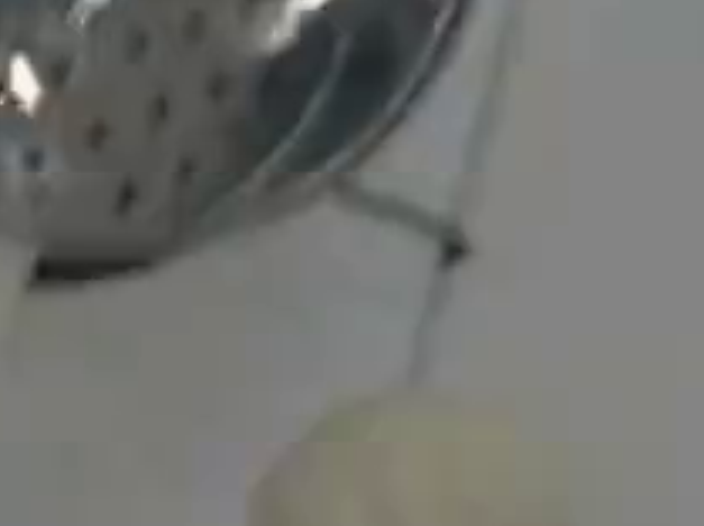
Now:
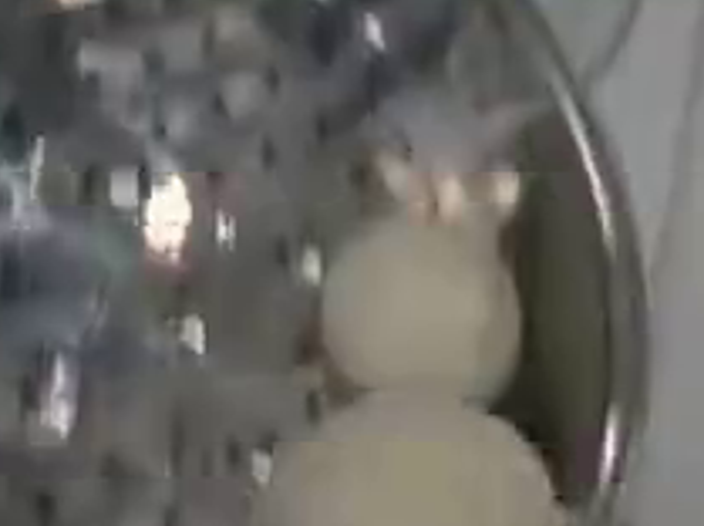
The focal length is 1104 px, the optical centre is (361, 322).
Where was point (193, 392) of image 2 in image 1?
out of view
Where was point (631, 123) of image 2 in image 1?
out of view
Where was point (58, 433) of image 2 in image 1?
out of view
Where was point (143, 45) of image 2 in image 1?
out of view
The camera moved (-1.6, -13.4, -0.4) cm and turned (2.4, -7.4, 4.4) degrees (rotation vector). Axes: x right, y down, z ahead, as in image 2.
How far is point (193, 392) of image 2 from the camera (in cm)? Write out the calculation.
In image 1: out of view, so can't triangulate
Depth by eye ≈ 36.9 cm
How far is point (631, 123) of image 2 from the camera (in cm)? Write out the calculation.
In image 1: out of view, so can't triangulate
Depth by eye ≈ 68.0 cm
